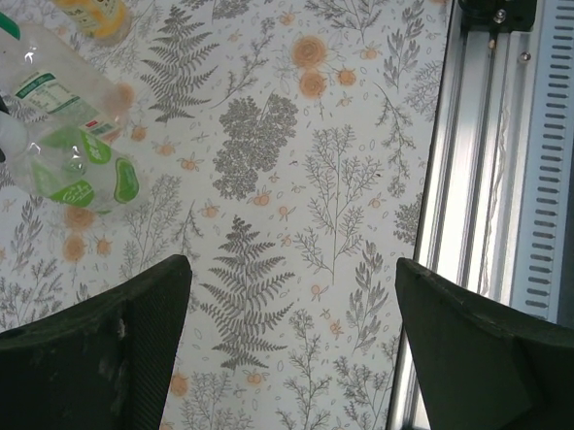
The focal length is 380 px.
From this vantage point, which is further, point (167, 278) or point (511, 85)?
point (511, 85)

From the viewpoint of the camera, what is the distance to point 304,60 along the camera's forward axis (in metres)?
0.435

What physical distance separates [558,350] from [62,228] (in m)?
0.495

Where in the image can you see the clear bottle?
(39,75)

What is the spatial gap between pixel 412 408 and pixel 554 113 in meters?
0.323

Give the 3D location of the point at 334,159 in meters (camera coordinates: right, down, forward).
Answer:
(0.051, -0.059, 0.408)

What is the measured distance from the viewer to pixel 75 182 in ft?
1.056

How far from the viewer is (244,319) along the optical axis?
1.288ft

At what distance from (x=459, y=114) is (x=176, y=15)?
1.184 feet

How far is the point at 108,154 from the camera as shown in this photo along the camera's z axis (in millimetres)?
347

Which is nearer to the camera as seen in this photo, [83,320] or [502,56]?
[83,320]

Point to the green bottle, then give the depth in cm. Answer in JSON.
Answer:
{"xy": [83, 171], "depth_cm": 32.2}

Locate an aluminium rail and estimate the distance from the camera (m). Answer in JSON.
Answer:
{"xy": [485, 177], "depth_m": 0.379}

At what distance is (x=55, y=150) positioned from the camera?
0.977 ft

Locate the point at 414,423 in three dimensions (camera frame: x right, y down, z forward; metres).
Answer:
(0.119, 0.195, 0.351)

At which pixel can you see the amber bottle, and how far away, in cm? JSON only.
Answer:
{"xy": [87, 1], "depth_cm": 41.7}

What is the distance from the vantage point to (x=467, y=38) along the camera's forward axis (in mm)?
409

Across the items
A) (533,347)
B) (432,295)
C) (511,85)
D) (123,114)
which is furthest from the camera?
(123,114)

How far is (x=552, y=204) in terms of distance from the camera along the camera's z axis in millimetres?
364

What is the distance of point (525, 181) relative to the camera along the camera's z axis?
372 millimetres
